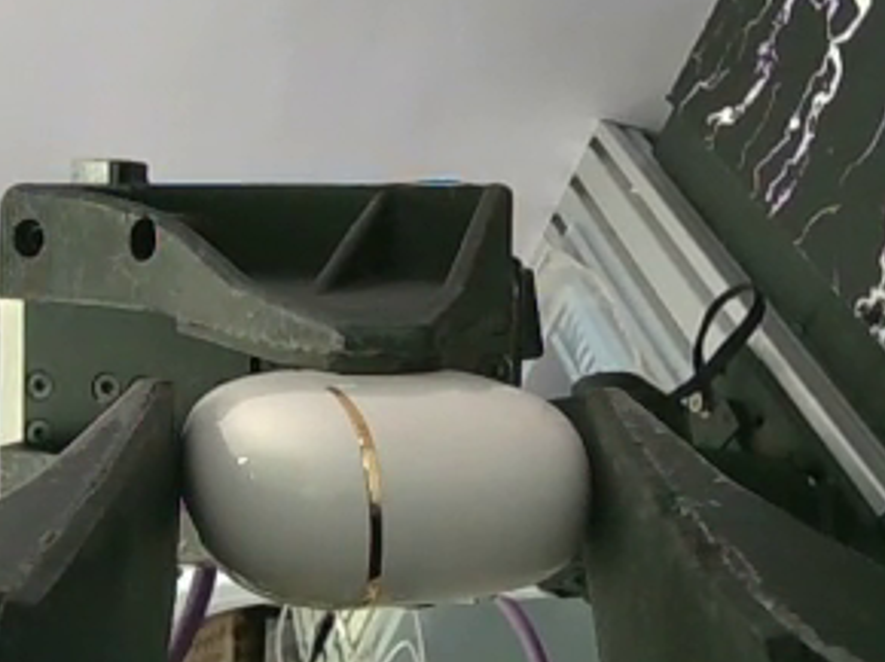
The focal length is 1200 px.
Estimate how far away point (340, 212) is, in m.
0.224
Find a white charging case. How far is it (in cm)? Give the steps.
Position in the image: (337, 489)
Edge pixels: (187, 489), (587, 489)
Size in pixels = 587 − 187 = 400 px
True size ≈ 4.3 cm
Depth = focal length × true size / size in pixels = 1200 × 4.3 / 400 = 12.9 cm
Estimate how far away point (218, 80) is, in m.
0.692
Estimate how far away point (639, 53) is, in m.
0.736
